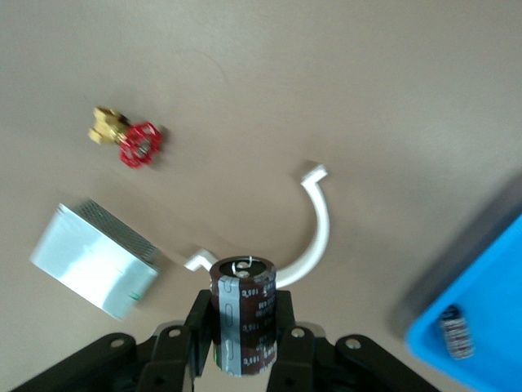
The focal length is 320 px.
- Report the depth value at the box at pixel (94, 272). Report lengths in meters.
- The camera is 0.379 m from the box at pixel (94, 272).
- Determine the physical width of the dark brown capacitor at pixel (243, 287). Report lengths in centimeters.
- Roughly 2.5 cm.
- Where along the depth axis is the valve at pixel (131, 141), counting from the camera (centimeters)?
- About 31.6 cm from the camera.
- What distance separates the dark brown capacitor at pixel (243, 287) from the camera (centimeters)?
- The camera is 12.6 cm from the dark brown capacitor at pixel (243, 287).
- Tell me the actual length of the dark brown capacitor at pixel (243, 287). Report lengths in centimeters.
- I'd say 5.0 cm.
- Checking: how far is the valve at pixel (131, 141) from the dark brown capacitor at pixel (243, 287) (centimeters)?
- The distance is about 24.5 cm.
